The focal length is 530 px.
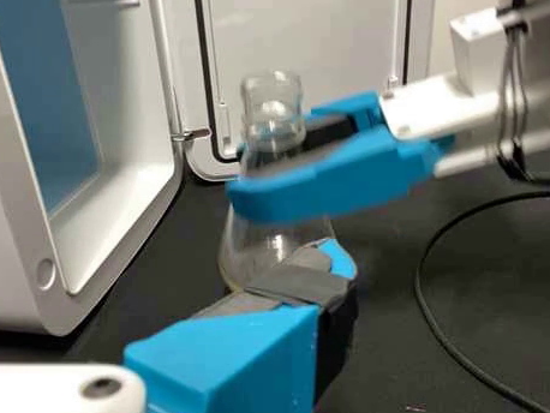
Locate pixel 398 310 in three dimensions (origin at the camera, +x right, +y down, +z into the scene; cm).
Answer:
(8.0, 6.8, 35.5)

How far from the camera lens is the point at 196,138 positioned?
0.519 metres

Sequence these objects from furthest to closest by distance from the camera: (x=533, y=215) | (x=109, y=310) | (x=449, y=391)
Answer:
(x=533, y=215), (x=109, y=310), (x=449, y=391)

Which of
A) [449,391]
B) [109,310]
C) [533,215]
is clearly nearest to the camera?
[449,391]

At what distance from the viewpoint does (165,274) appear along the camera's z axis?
1.335ft

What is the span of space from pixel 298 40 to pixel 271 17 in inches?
1.35

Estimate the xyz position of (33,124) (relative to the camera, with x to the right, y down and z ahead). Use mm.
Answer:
(-202, -69, 442)

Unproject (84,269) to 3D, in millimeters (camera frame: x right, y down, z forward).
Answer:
(-132, 44, 369)

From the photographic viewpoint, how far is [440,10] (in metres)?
0.659

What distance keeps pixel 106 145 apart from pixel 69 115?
5.0 centimetres

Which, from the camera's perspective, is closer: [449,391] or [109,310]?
[449,391]

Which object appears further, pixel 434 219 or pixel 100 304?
pixel 434 219

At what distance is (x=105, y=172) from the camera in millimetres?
522

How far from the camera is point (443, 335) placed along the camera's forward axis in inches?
13.07

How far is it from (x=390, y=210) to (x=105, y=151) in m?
0.280

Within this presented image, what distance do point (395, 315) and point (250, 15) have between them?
29.9 cm

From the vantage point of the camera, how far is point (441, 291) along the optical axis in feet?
1.216

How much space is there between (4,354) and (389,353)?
240mm

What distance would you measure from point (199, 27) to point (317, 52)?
0.119 m

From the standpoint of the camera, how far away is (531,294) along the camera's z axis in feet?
1.189

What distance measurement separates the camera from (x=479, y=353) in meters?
0.318

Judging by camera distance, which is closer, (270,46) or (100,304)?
(100,304)

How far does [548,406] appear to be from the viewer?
28.3cm
